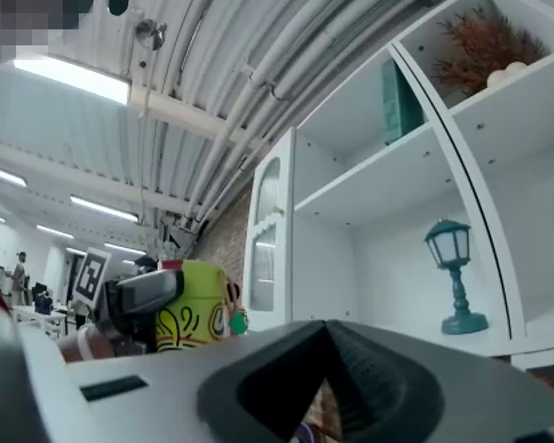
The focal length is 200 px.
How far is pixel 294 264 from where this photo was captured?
49.2 cm

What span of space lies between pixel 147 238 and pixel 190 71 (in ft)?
11.51

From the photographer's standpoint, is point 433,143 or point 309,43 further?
point 309,43

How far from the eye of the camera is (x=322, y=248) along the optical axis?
1.819 ft

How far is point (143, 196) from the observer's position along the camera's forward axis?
3024 mm

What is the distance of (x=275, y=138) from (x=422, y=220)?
1.40m

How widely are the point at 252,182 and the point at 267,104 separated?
2.968 feet

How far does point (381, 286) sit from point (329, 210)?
10.33 inches

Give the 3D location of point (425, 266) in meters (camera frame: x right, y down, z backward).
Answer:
(0.355, 0.113, -0.399)

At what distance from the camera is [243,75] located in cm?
144.4

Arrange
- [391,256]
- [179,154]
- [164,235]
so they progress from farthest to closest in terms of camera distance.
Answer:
[164,235], [179,154], [391,256]

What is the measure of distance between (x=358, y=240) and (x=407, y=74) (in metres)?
0.48

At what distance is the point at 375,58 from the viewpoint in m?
0.40

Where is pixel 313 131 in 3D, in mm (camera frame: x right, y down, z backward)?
(117, -316, -660)

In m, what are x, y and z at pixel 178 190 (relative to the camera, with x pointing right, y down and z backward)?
(-1.581, -0.487, -3.162)

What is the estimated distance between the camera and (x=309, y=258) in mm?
522

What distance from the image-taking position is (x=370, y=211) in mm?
511

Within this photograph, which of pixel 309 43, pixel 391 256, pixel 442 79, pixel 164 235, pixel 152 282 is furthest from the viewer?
pixel 164 235

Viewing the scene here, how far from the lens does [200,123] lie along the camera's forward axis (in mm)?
1714

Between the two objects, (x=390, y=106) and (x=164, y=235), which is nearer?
(x=390, y=106)

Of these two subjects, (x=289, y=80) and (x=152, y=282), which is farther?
(x=289, y=80)

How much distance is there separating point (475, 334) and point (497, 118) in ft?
1.10

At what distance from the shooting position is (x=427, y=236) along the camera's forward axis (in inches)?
10.95
